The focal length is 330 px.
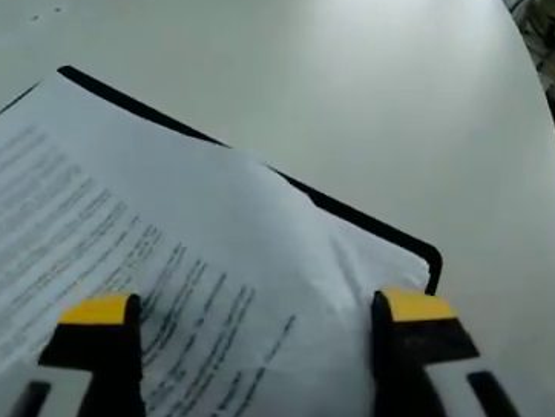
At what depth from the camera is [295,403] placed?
105 millimetres

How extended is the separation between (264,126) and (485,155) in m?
0.17

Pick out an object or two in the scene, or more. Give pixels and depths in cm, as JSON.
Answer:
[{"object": "page", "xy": [147, 242], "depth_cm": 13.8}]

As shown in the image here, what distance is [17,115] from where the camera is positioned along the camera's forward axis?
174 millimetres

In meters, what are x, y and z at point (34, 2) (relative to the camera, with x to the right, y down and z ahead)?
(-0.373, -0.296, 0.311)

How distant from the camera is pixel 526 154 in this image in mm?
212

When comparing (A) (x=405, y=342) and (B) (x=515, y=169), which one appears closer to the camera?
(A) (x=405, y=342)

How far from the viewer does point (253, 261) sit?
0.449 ft

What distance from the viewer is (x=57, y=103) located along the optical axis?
18.4 centimetres

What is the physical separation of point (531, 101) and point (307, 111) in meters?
0.27

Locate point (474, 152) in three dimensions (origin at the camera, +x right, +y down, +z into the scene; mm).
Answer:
(146, -35, 205)

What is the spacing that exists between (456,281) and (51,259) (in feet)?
0.66

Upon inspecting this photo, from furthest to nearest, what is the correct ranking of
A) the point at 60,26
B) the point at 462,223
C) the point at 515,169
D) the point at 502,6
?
the point at 502,6
the point at 60,26
the point at 515,169
the point at 462,223

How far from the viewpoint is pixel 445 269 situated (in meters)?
0.15

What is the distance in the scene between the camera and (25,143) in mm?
161

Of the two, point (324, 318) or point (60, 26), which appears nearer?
point (324, 318)

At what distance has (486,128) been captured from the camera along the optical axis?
0.22m

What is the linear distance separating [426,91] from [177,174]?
211 mm
